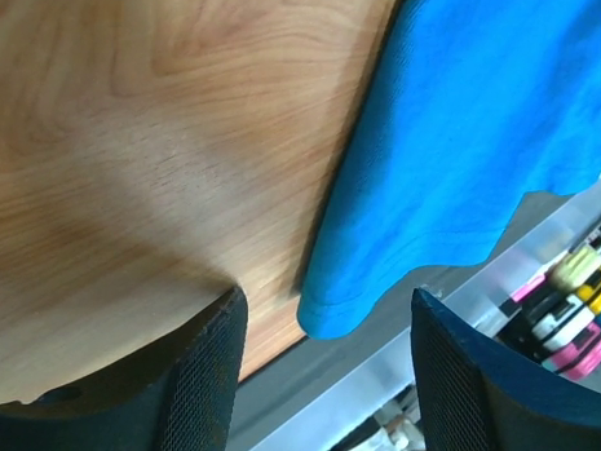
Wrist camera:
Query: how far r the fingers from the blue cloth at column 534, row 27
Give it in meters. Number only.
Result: 0.097
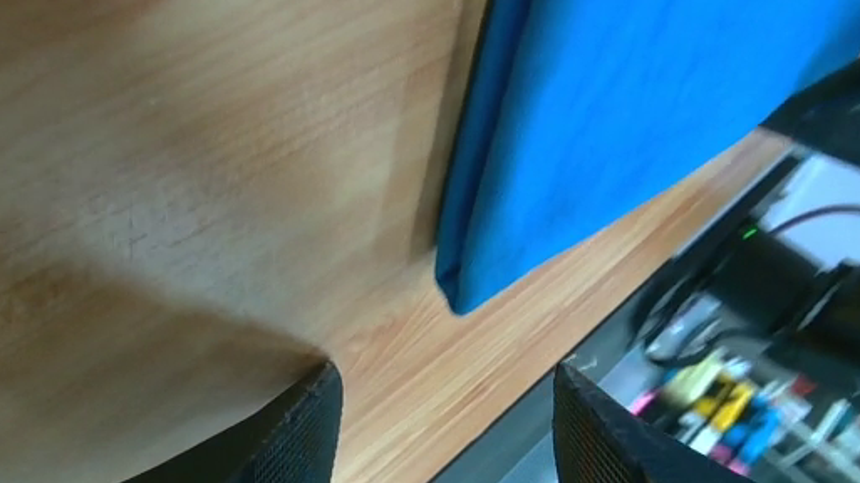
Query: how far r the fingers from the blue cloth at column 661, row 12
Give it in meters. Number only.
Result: 0.089
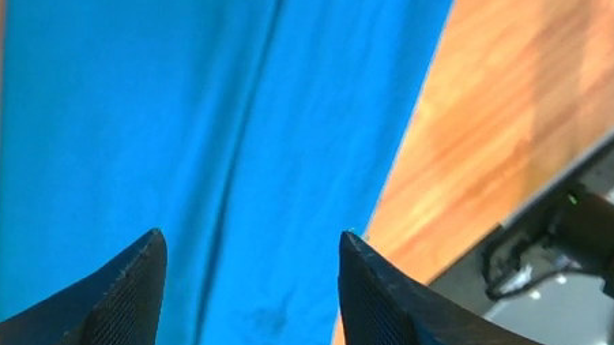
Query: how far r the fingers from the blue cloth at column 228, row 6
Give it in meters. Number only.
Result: 0.110
